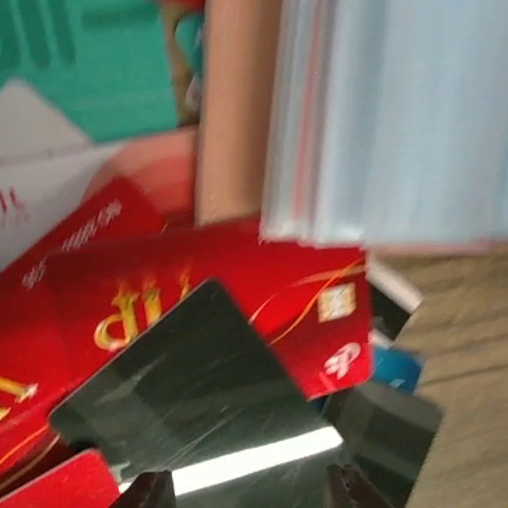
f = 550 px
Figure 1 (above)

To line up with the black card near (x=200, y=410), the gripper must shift left.
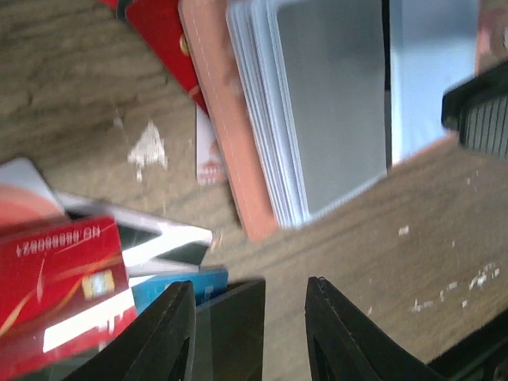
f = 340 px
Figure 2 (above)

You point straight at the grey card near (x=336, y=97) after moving 34 millimeters to the right and 44 millimeters up.
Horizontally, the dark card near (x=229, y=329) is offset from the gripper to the left.
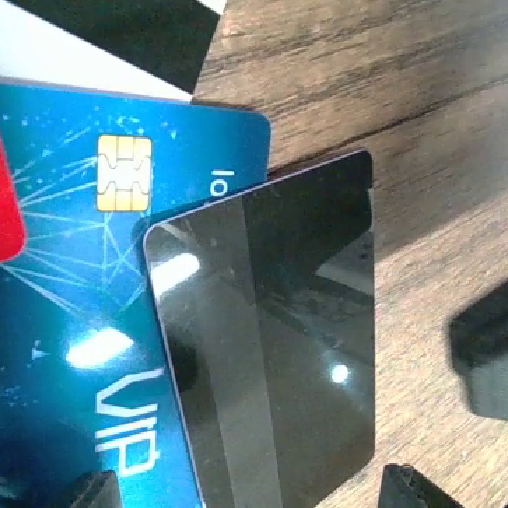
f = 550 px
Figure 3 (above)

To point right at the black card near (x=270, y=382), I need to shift 4 millimeters to the right and 8 millimeters up.
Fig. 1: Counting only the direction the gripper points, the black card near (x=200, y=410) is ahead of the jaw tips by 48 millimeters.
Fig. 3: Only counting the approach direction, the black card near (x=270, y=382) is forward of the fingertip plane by 25 millimeters.
